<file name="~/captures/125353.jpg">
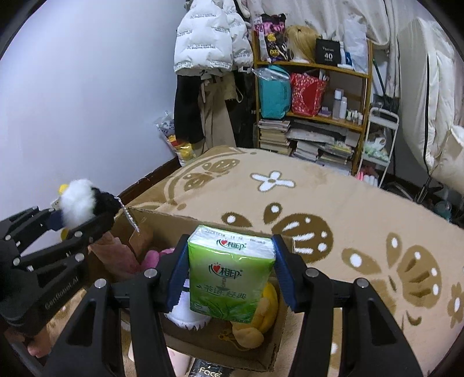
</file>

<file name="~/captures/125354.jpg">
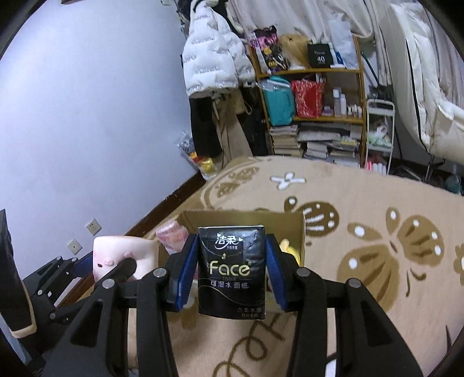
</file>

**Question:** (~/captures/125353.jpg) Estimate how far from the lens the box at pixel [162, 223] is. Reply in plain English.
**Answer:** Roughly 235 millimeters.

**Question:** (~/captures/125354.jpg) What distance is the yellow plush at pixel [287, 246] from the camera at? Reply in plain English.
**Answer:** About 294 millimeters.

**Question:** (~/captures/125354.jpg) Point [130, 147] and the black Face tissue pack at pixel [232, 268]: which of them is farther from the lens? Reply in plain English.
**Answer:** Point [130, 147] is further away.

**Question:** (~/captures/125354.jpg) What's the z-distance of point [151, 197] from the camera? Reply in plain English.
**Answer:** Roughly 1239 millimeters from the viewpoint.

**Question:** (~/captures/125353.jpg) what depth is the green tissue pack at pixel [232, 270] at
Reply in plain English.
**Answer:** Depth: 95 millimeters.

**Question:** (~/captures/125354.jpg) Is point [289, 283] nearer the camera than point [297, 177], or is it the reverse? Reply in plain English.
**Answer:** Point [289, 283], it seems.

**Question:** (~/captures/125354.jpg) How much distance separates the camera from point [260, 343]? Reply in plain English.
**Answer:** I'd say 211 millimeters.

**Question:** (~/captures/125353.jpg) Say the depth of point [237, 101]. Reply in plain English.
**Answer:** Around 1085 millimeters.

